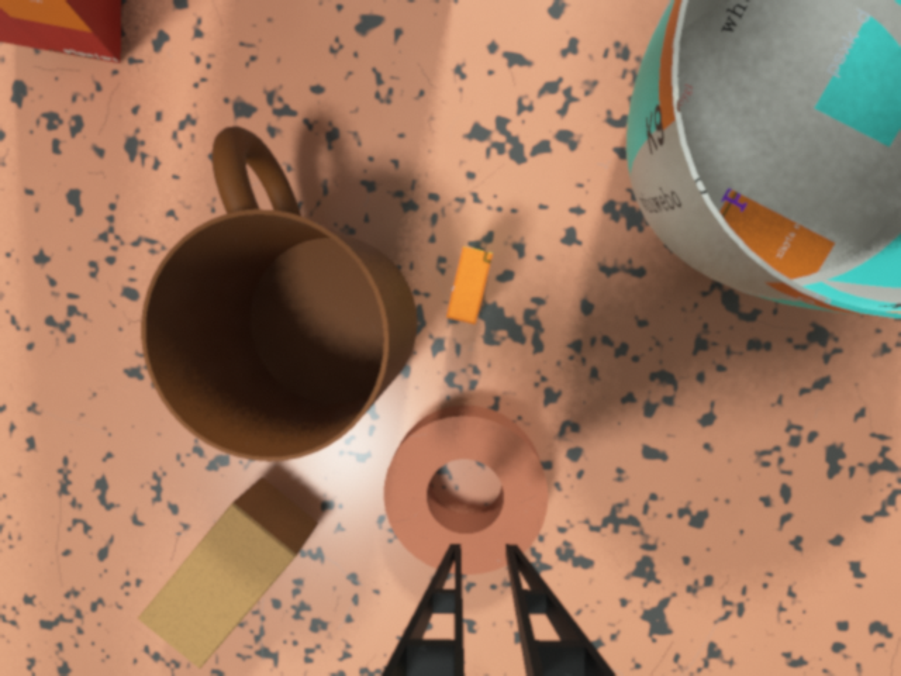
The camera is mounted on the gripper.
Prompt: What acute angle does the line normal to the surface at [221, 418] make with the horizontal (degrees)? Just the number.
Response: 0

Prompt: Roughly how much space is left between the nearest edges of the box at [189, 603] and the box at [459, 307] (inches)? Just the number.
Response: 5

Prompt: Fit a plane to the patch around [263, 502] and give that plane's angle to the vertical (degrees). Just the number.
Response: 0

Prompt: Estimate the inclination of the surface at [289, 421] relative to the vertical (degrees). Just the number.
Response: 0

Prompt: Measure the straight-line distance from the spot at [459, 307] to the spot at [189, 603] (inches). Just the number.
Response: 7

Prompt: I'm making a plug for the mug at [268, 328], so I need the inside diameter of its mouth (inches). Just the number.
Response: 3

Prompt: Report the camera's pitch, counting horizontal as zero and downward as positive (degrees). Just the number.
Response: 83

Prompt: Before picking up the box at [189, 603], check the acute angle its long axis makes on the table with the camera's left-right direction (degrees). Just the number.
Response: 50

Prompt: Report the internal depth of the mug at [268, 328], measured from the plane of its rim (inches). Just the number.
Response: 3

